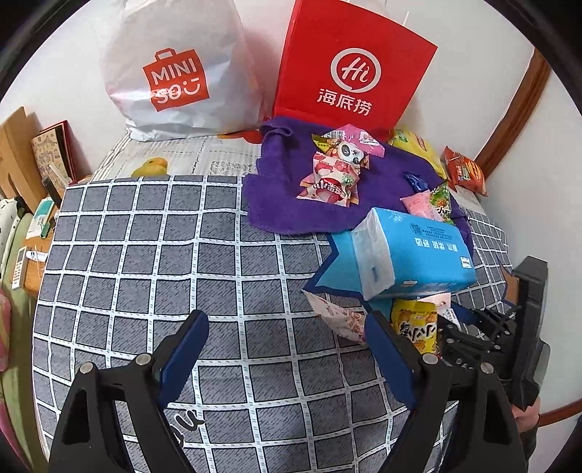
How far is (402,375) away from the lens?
0.214ft

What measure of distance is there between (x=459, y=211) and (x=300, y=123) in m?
0.318

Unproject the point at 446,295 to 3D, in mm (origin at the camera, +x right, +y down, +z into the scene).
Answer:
(198, 52, 223)

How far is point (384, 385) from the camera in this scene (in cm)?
17.4

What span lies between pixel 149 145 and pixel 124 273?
9.16 inches

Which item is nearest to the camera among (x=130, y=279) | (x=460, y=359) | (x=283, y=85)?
(x=460, y=359)

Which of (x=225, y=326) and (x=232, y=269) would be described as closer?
(x=225, y=326)

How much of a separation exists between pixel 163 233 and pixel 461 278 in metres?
0.333

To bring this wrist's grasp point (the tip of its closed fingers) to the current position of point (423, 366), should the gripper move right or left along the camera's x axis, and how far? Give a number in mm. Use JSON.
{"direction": "right", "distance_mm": 50}

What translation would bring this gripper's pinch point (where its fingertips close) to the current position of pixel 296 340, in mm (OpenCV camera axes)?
(8, 42, 55)

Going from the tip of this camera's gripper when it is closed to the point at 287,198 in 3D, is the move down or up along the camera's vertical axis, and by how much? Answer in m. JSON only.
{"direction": "up", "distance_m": 0.089}

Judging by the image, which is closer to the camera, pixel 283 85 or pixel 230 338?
pixel 230 338

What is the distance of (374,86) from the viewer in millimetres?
274

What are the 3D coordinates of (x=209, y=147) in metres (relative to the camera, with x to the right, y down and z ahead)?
(-0.119, -0.161, 0.300)

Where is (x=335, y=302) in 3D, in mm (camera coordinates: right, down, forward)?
(47, 48, 211)

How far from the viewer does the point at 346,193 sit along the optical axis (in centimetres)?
25.5

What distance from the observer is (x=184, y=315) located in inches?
6.86

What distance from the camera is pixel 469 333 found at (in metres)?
0.224

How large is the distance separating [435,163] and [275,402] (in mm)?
549

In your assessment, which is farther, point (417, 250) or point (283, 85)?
point (283, 85)

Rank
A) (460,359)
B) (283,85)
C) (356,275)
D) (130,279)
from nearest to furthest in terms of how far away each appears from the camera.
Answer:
(460,359) → (130,279) → (356,275) → (283,85)

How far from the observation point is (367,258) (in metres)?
0.222

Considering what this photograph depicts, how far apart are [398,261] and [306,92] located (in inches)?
11.75

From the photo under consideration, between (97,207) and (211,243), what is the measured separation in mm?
163

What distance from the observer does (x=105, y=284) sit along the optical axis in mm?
166

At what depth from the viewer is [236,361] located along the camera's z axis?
16.5 centimetres

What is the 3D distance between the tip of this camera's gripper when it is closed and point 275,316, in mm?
67
